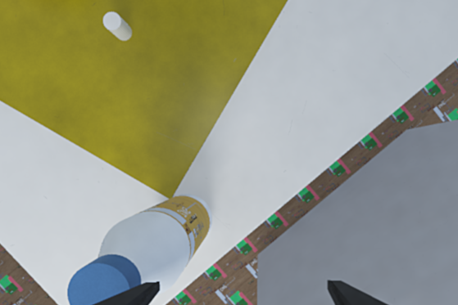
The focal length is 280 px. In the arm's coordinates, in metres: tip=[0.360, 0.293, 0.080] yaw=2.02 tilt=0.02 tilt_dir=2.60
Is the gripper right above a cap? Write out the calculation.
Cap: pixel (117, 26)
Going straight down, the gripper lands at: (251, 218)
Error right in the picture: about -0.123 m
Error up in the picture: about 0.188 m
Picture right, in the arm's axes = (cos(yaw), sin(yaw)) = (cos(2.02), sin(2.02)) = (-0.434, 0.901)
Picture up, in the arm's axes = (-sin(yaw), cos(yaw)) = (-0.901, -0.434)
Move = error right * picture right + error up * picture up = -0.123 * (-0.434, 0.901) + 0.188 * (-0.901, -0.434) = (-0.116, -0.192) m
Goal = tip + move = (0.360, 0.293) + (-0.116, -0.192) = (0.244, 0.101) m
Length of the move = sqrt((-0.116)^2 + (-0.192)^2) = 0.224 m
Lined up (within 0.02 m)? 0.224 >= 0.02, so no
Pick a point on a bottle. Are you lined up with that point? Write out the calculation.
Bottle: pixel (143, 250)
Going straight down, the gripper lands at: (251, 218)
Error right in the picture: about -0.058 m
Error up in the picture: about 0.011 m (as if seen from straight overhead; perspective puts the point's pixel below the landing spot)
Picture right, in the arm's axes = (cos(yaw), sin(yaw)) = (cos(2.02), sin(2.02)) = (-0.434, 0.901)
Picture up, in the arm's axes = (-sin(yaw), cos(yaw)) = (-0.901, -0.434)
Move = error right * picture right + error up * picture up = -0.058 * (-0.434, 0.901) + 0.011 * (-0.901, -0.434) = (0.015, -0.057) m
Goal = tip + move = (0.360, 0.293) + (0.015, -0.057) = (0.375, 0.236) m
Length of the move = sqrt(0.015^2 + (-0.057)^2) = 0.059 m
Lined up (within 0.02 m)? 0.059 >= 0.02, so no
